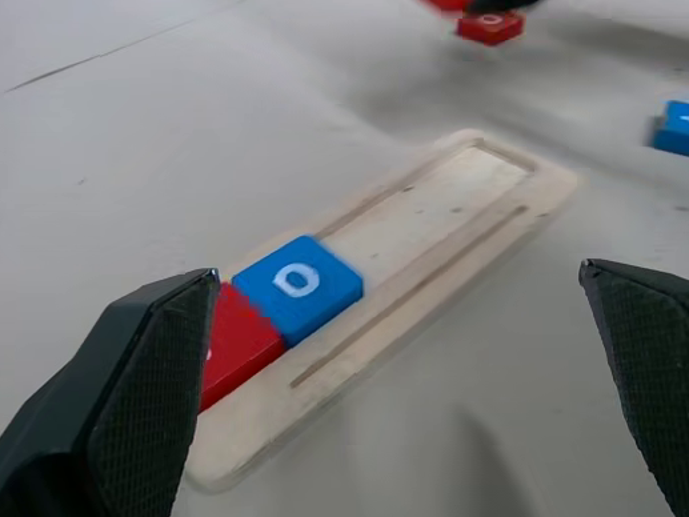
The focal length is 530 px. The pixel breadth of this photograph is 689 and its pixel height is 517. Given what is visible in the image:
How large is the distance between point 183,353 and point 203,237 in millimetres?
113

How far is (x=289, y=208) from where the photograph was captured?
0.663 ft

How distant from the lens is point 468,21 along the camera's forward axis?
304mm

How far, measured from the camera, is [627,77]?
0.880ft

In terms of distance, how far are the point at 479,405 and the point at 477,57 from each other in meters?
0.219

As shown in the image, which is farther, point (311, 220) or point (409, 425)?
point (311, 220)

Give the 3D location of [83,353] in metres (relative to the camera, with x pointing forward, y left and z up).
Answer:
(0.069, 0.034, -0.012)

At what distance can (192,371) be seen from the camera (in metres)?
0.088

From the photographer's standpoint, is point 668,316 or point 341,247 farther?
point 341,247

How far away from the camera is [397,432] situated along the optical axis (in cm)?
13.2

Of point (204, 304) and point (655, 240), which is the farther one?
point (655, 240)

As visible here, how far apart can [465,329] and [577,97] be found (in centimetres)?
16.2

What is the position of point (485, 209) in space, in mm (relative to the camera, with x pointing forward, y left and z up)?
(193, -52, 18)

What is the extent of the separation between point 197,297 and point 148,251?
0.105 meters

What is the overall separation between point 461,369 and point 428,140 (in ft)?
0.395

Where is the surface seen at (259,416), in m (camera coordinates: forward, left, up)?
(0.135, 0.022, -0.040)

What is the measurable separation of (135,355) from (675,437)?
0.242ft

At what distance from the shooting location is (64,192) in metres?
0.215

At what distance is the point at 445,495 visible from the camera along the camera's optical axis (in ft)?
0.394

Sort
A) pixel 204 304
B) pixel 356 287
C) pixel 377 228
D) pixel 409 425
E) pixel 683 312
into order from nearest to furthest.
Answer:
pixel 683 312 < pixel 204 304 < pixel 409 425 < pixel 356 287 < pixel 377 228

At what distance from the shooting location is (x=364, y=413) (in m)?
0.136

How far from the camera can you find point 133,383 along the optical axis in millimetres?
67

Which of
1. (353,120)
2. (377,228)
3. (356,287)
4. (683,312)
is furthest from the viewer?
(353,120)
